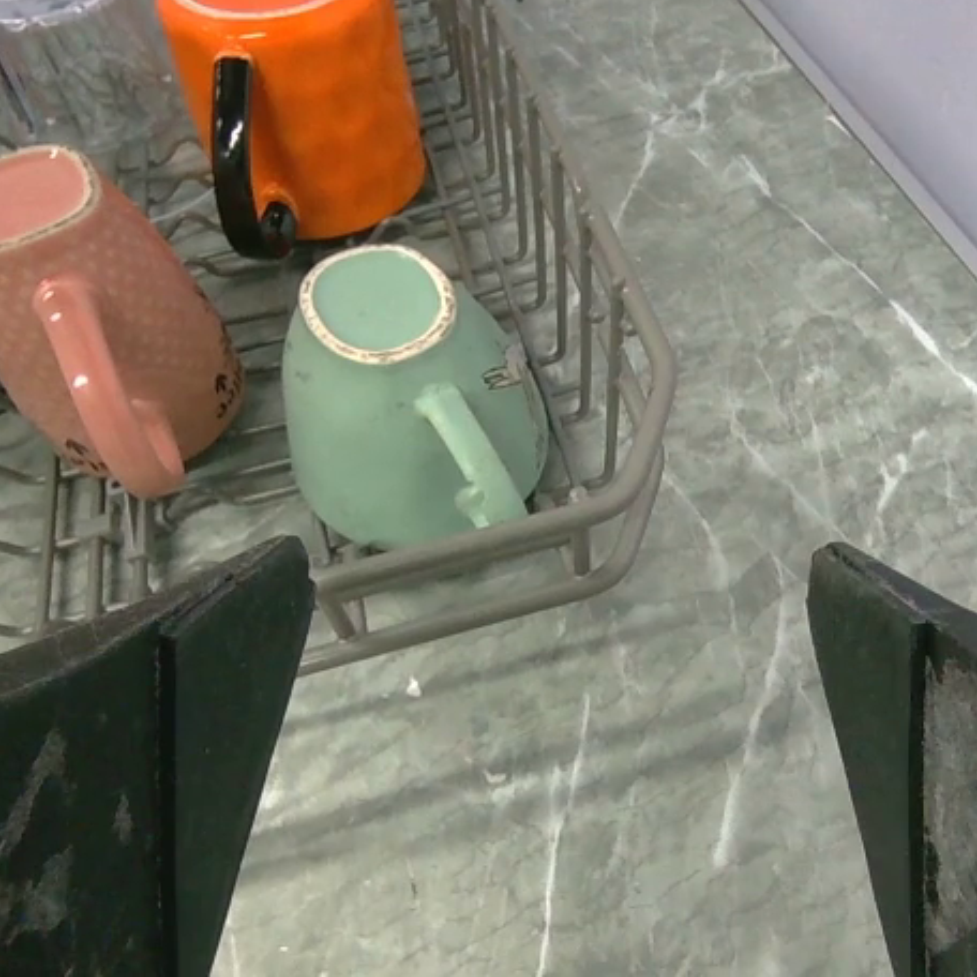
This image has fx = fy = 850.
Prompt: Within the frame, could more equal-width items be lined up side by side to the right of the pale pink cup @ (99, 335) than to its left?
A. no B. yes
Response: B

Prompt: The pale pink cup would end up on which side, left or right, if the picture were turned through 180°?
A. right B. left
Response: A

